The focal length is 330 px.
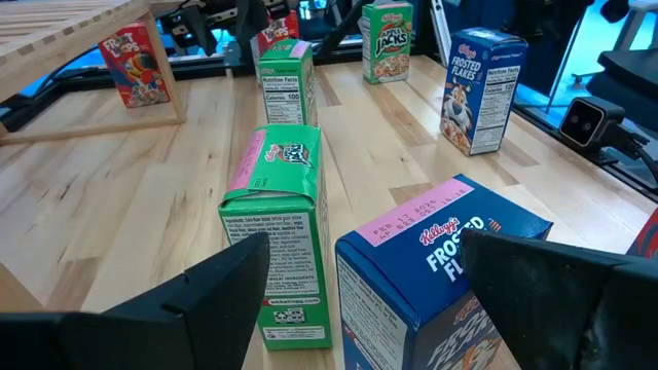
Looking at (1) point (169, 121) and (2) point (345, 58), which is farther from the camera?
(2) point (345, 58)

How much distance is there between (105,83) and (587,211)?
0.803 metres

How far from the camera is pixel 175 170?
0.398m

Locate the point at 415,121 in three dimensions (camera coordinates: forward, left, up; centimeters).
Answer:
(47.6, -12.0, 9.4)

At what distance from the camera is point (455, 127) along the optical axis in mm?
401

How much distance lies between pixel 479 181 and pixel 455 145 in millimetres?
75

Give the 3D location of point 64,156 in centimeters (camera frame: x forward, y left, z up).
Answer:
(43.7, 35.6, 4.1)

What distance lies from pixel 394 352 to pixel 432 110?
44.6 cm

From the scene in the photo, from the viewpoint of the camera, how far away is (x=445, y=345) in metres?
0.117

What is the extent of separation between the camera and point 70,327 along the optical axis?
1.50 inches

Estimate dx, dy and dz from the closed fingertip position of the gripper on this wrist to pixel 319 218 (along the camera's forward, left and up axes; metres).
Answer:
(0.052, 0.016, 0.004)

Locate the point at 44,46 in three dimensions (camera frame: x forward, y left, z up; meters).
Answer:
(0.207, 0.181, 0.089)

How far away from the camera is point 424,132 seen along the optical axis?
0.448 meters

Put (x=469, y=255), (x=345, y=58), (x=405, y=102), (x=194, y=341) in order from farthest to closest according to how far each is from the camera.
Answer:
(x=345, y=58) → (x=405, y=102) → (x=469, y=255) → (x=194, y=341)

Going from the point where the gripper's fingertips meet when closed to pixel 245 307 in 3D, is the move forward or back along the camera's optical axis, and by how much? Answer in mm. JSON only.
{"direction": "back", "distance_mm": 24}

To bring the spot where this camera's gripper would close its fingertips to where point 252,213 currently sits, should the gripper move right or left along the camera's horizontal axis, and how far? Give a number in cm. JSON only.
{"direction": "left", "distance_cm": 4.5}

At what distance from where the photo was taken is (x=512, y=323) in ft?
0.262

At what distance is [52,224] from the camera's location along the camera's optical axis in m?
0.326

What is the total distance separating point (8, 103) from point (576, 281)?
31.09 inches

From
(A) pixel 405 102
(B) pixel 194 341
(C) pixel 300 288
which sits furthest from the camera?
(A) pixel 405 102

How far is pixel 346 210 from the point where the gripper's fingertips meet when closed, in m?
0.216

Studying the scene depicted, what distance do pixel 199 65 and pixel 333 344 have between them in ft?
2.180

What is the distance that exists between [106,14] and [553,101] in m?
0.552

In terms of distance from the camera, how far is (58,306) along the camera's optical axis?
0.249 meters

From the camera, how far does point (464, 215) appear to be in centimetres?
13.0

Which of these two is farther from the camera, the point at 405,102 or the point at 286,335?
the point at 405,102

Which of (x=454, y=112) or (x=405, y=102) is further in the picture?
(x=405, y=102)
